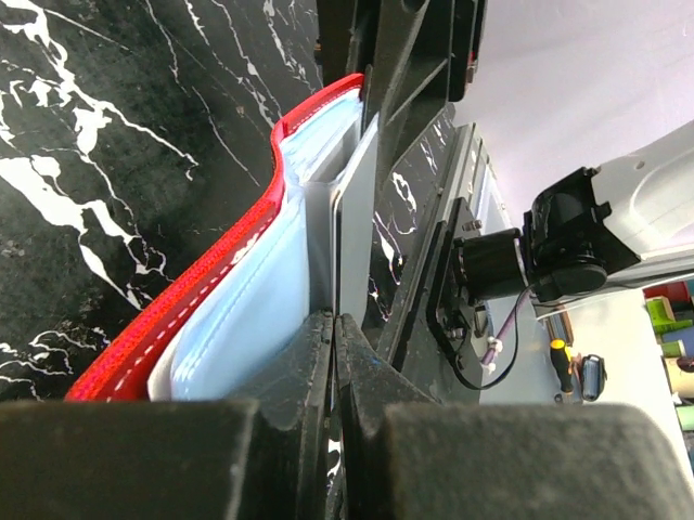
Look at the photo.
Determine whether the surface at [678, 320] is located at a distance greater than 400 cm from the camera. No
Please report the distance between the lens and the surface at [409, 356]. 33.9 cm
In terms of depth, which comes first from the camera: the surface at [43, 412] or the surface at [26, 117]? The surface at [43, 412]
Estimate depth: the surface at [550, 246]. 38.5 cm
